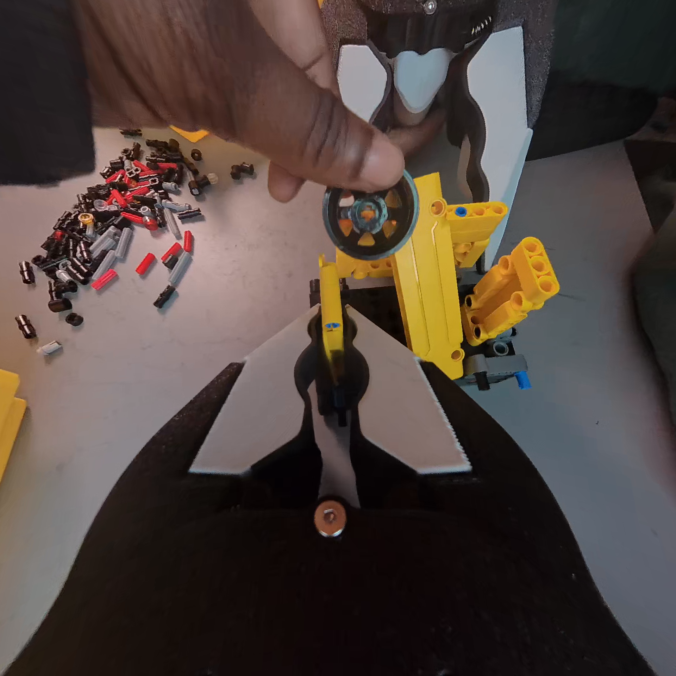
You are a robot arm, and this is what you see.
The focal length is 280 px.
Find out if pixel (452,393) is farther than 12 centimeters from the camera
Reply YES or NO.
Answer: NO
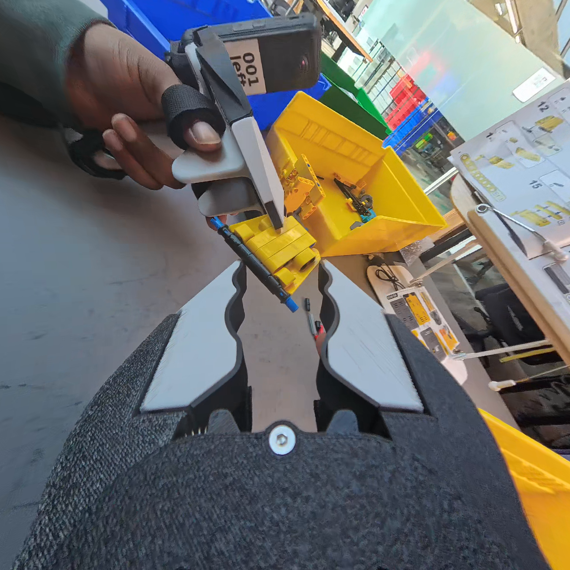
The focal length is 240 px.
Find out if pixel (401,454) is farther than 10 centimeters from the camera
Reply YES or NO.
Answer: NO
